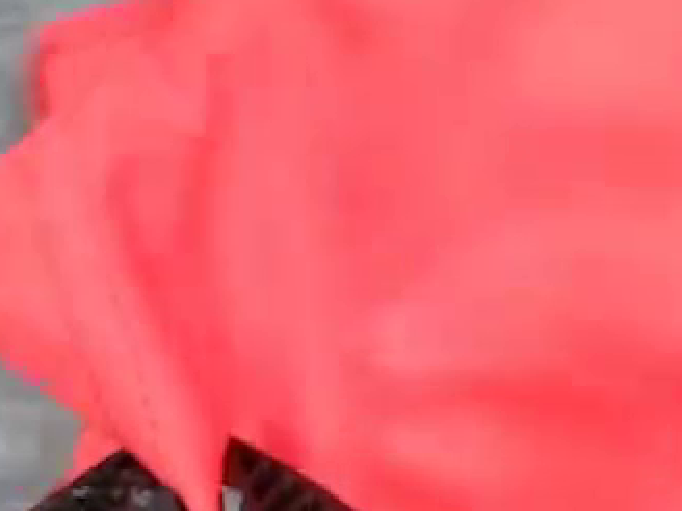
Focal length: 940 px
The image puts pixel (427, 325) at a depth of 5 in.
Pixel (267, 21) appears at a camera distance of 5 in.
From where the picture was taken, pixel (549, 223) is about 5 in away.
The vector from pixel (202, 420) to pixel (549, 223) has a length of 2 in.
